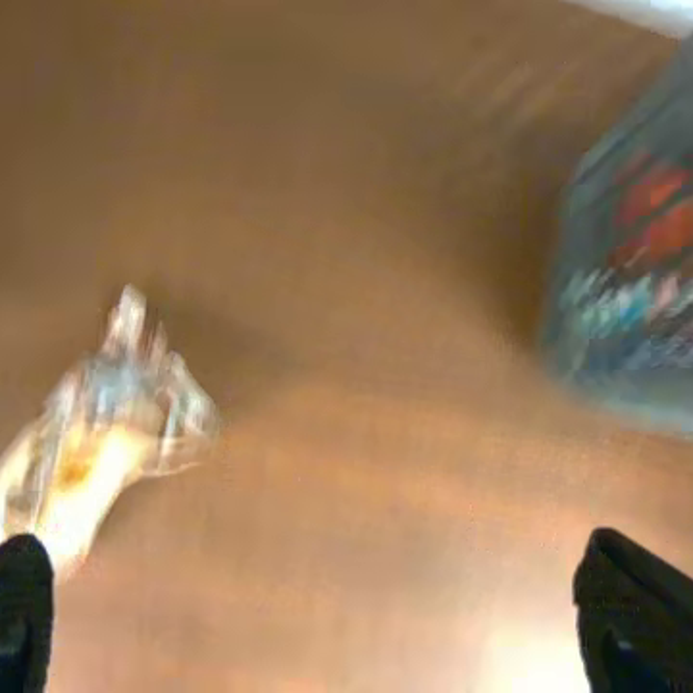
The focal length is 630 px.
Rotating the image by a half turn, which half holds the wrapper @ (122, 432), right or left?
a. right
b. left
a.

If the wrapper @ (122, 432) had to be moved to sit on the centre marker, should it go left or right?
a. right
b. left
a.

